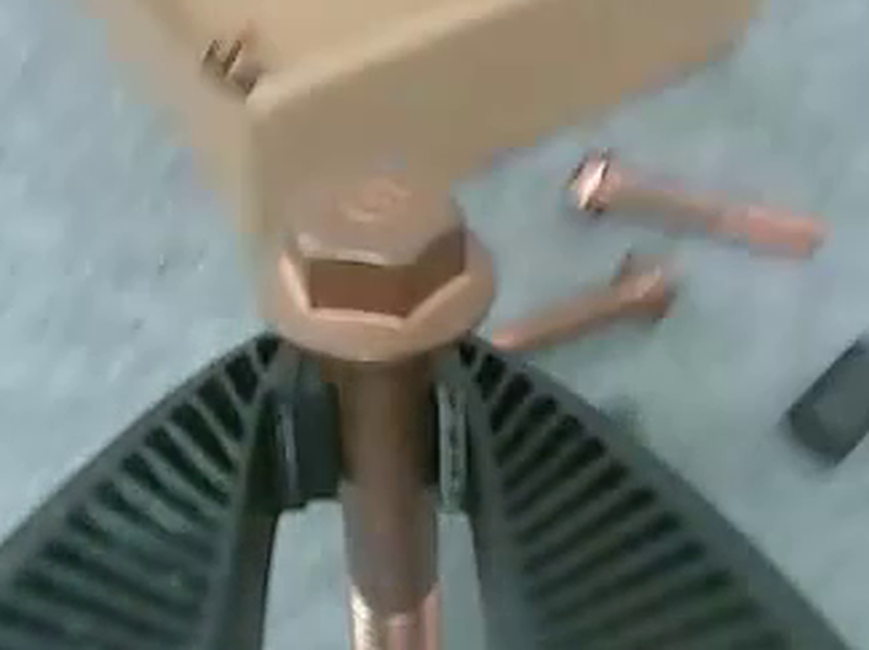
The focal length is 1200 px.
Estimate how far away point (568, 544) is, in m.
0.096
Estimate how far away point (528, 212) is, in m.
0.366
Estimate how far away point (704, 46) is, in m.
0.404
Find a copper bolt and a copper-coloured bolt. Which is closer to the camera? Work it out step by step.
Copper bolt: at (600, 188), depth ≈ 35.8 cm
Copper-coloured bolt: at (381, 274), depth ≈ 11.1 cm
Depths: 11.1 < 35.8
Answer: copper-coloured bolt
